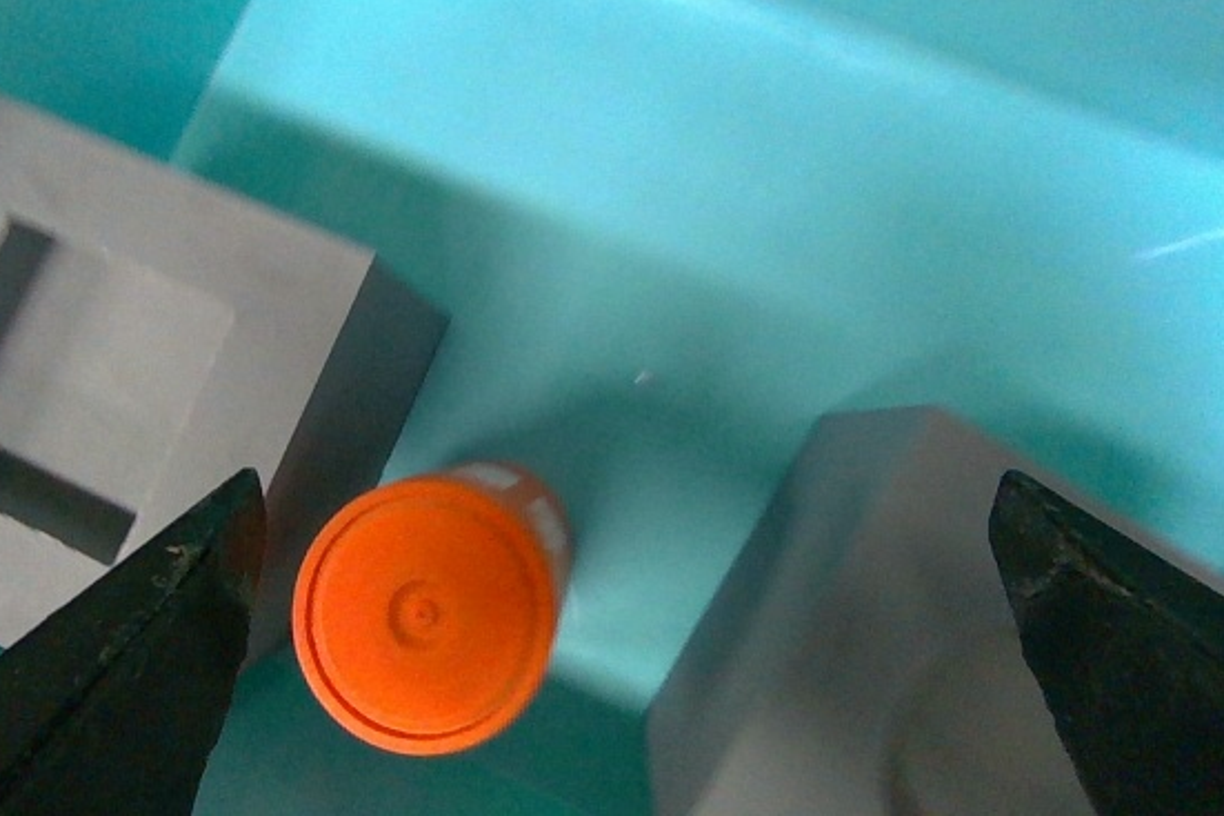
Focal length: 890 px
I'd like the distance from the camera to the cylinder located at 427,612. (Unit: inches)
5.8 inches

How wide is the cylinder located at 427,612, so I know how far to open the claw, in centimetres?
4.6 centimetres

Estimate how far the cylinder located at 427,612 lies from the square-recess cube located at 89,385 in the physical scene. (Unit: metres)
0.083 metres

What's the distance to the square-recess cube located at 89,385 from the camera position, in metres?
0.175 metres

